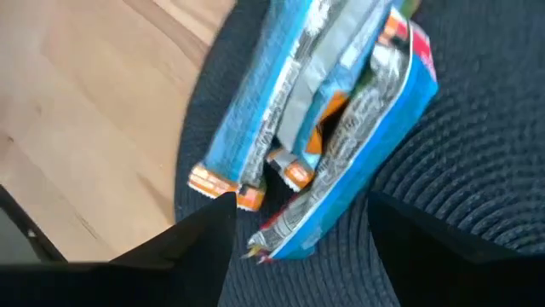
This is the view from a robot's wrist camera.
[request] please estimate depth for the spot at (218, 110)
[reply] I'd estimate 0.161 meters.
[request] How far is the spot at (271, 78) from where the picture was taken?
[reply] The depth is 0.122 meters.
[request] Is the distance from the camera to the spot at (139, 192) smaller than the distance from the camera to the Granola Bars at (342, 147)? Answer yes or no.
[reply] no
[request] What distance is there between the Granola Bars at (342, 147) and the spot at (310, 132)?
[reply] They're about 0.015 meters apart.
[request] Would you say the spot at (191, 13) sits under 0.08 meters away from the camera? Answer yes or no.
[reply] no
[request] Ranking the spot at (310, 132) and the spot at (230, 22) by distance from the camera, which comes out farther?
[reply] The spot at (230, 22).
[request] Quick one: depth of the spot at (255, 290)?
[reply] It's roughly 0.172 meters from the lens.
[request] Tell me the distance between the spot at (139, 192) and the spot at (191, 13).
[reply] 0.127 meters
